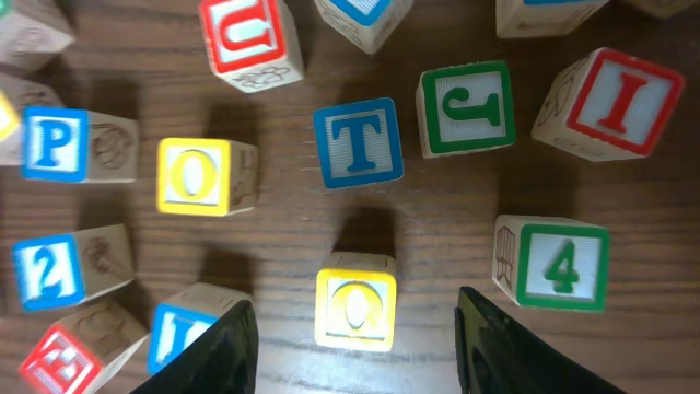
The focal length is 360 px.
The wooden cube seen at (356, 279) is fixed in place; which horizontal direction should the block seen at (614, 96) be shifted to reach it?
Left.

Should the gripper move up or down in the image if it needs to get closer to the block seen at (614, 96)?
Up.

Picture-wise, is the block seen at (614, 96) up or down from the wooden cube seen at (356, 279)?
Up.

